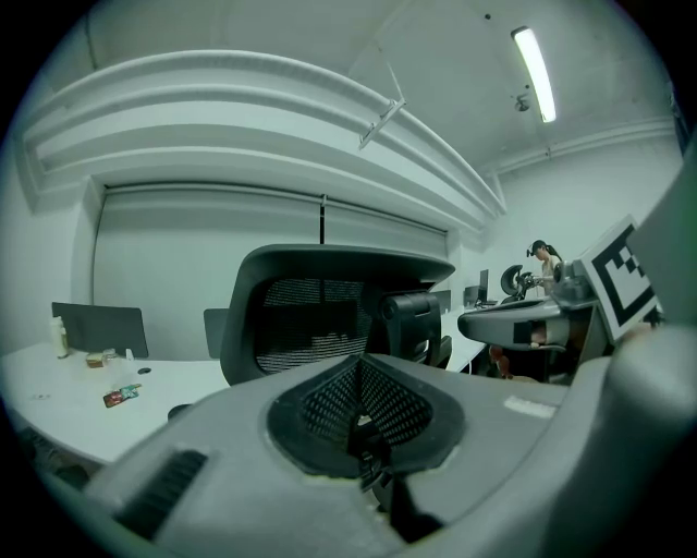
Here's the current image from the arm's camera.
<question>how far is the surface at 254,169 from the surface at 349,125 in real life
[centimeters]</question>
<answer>about 62.5 cm</answer>
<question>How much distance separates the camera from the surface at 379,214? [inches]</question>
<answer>about 58.3 in</answer>
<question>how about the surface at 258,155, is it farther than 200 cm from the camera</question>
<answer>no</answer>
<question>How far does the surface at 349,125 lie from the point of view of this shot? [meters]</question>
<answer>about 0.748 m</answer>
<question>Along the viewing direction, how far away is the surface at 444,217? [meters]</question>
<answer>about 1.779 m</answer>
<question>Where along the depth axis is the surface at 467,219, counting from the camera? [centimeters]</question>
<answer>about 207.3 cm</answer>
